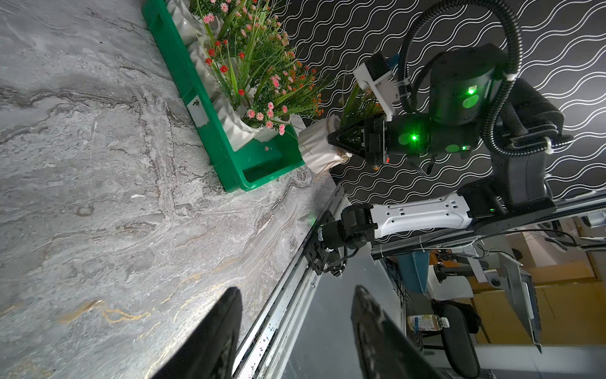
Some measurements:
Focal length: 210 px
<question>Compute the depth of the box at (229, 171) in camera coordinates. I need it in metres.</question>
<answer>Looks like 0.357 m.</answer>
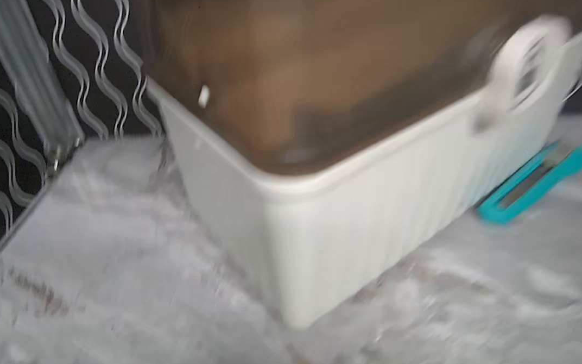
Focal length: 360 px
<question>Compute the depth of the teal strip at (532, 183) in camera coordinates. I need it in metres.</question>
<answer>Looks like 0.347 m.</answer>
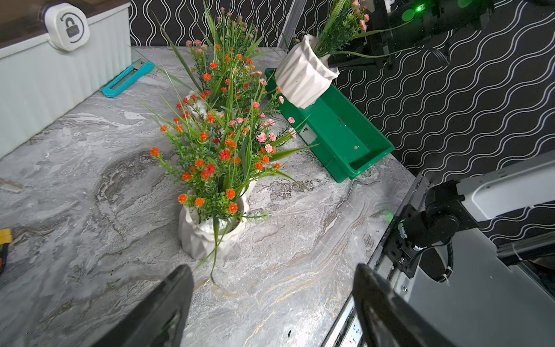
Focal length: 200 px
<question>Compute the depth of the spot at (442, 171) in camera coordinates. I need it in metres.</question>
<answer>Looks like 0.665 m.</answer>
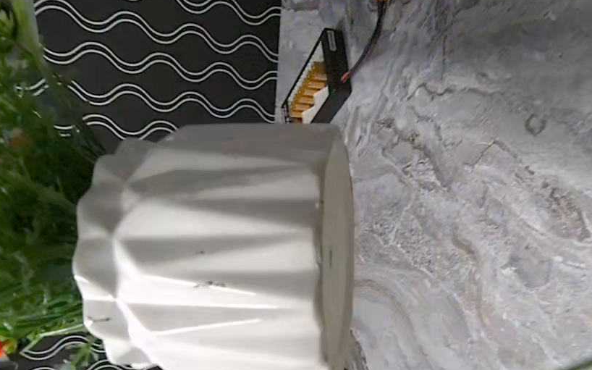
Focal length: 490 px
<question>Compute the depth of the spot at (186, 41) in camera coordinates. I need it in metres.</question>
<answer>Looks like 0.692 m.</answer>
